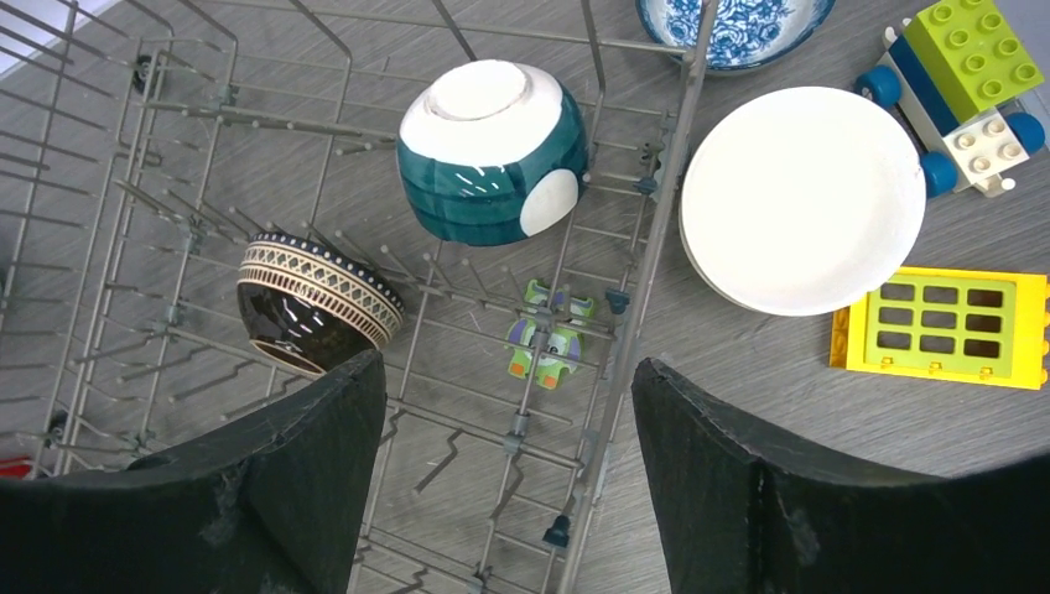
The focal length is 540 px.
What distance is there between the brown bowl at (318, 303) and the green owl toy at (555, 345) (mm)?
The distance is about 158mm.
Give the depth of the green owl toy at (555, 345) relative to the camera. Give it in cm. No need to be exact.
Roughly 37cm.
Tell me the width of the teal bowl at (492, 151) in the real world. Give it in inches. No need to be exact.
It measures about 4in.
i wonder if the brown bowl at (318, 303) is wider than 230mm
no
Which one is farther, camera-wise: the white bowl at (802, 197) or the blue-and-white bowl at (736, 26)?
It would be the blue-and-white bowl.
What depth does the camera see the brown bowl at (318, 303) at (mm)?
The camera is 311mm from the brown bowl at (318, 303).
